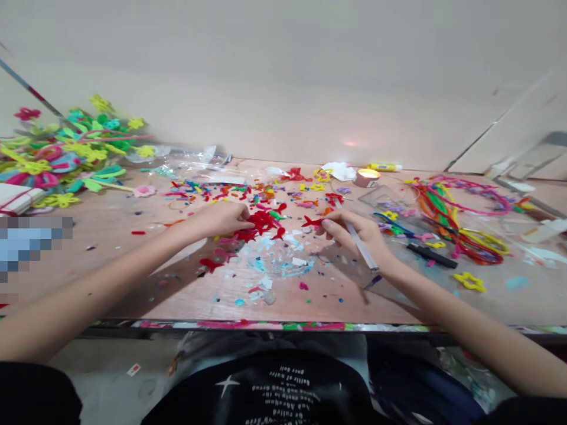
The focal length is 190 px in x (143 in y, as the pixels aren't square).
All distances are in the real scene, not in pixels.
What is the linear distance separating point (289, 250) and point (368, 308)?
6.12 inches

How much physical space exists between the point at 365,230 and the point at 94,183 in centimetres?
56.2

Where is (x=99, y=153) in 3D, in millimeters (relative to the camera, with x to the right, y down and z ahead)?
(-411, -174, 441)

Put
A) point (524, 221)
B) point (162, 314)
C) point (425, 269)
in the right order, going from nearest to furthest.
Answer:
point (162, 314), point (425, 269), point (524, 221)

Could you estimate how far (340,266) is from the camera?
0.305 meters

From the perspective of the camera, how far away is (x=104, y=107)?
1.627 ft

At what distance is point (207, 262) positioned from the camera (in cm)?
29.6

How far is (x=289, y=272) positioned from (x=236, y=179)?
1.137 ft

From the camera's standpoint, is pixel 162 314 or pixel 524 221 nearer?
pixel 162 314

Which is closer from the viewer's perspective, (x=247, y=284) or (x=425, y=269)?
(x=247, y=284)

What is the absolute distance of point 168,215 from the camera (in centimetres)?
38.9

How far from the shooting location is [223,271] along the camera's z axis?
0.942 feet

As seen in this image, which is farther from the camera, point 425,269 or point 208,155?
point 208,155

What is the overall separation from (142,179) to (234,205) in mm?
340

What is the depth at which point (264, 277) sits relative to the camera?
0.282 metres

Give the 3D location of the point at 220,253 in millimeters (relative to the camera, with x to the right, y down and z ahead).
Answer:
(-102, 90, 311)

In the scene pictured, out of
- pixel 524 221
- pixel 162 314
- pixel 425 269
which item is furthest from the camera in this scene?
pixel 524 221

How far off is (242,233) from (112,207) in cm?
28.8

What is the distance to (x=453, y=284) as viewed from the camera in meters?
0.287

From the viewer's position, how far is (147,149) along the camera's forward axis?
0.532 metres

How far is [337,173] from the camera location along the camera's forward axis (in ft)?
1.820

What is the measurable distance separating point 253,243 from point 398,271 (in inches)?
8.88

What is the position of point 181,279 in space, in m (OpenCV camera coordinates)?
(-0.148, 0.129, 0.276)
